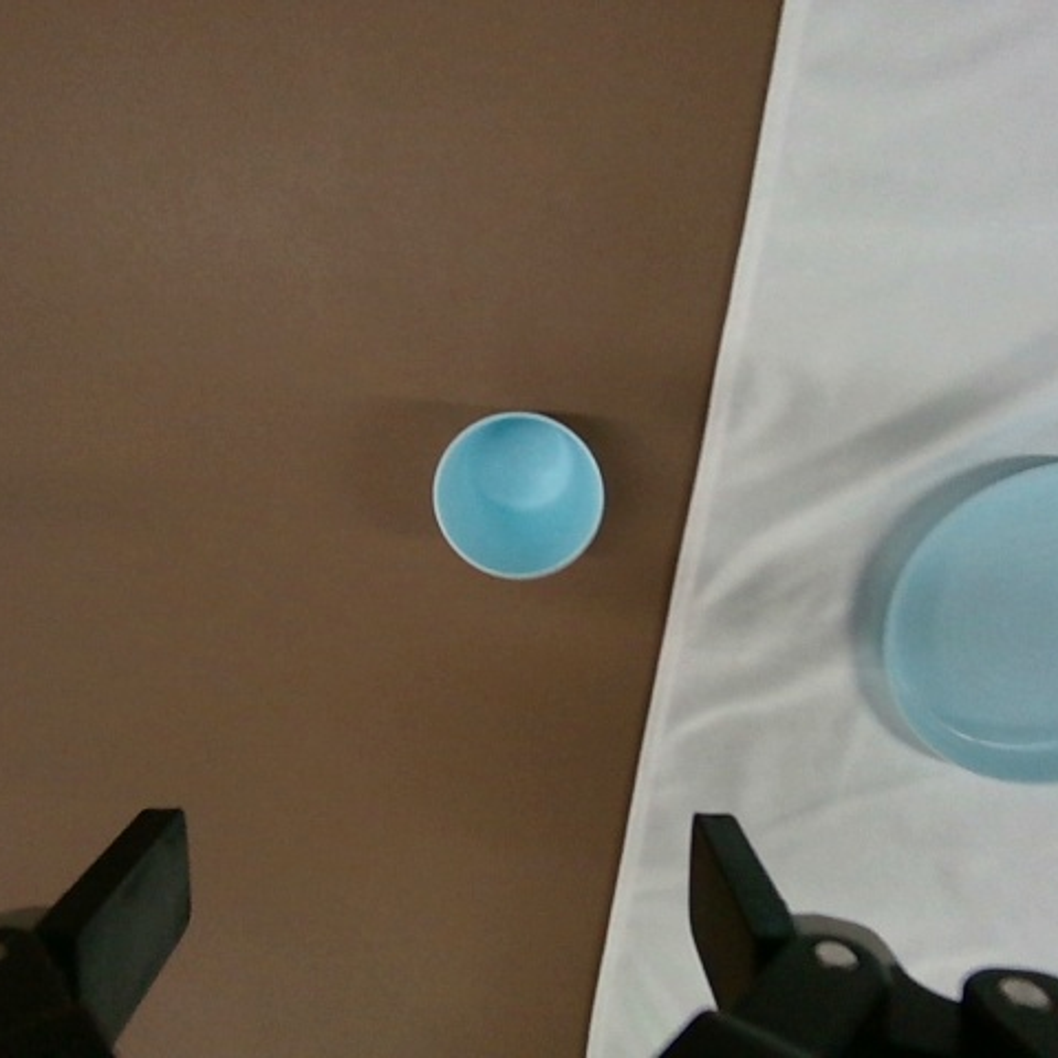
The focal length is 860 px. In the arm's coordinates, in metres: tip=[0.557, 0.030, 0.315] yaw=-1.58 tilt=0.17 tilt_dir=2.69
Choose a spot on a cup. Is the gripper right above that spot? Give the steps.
Cup: pixel (516, 494)
Going straight down, the gripper lands at: (512, 522)
Gap right in the image: about 0.002 m
Gap up in the image: about 0.012 m
Image right, in the arm's axes = (cos(yaw), sin(yaw)) = (cos(-1.58), sin(-1.58)) = (-0.009, -1.000)
Image up, in the arm's axes = (-sin(yaw), cos(yaw)) = (1.000, -0.009)
Move = gap right * image right + gap up * image up = 0.002 * (-0.009, -1.000) + 0.012 * (1.000, -0.009) = (0.012, -0.002) m
New position = tip + move = (0.557, 0.030) + (0.012, -0.002) = (0.569, 0.028) m
Distance to move = sqrt(0.012^2 + (-0.002)^2) = 0.012 m
Lined up (within 0.02 m)? 0.012 < 0.02, so yes
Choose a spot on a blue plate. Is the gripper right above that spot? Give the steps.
Blue plate: pixel (1039, 620)
Going straight down, the gripper lands at: (512, 522)
Gap right in the image: about 0.288 m
Gap up in the image: about -0.059 m
Image right, in the arm's axes = (cos(yaw), sin(yaw)) = (cos(-1.58), sin(-1.58)) = (-0.009, -1.000)
Image up, in the arm's axes = (-sin(yaw), cos(yaw)) = (1.000, -0.009)
Move = gap right * image right + gap up * image up = 0.288 * (-0.009, -1.000) + (-0.059) * (1.000, -0.009) = (-0.062, -0.287) m
New position = tip + move = (0.557, 0.030) + (-0.062, -0.287) = (0.495, -0.257) m
Distance to move = sqrt((-0.062)^2 + (-0.287)^2) = 0.294 m
Lined up (within 0.02 m)? 0.294 >= 0.02, so no
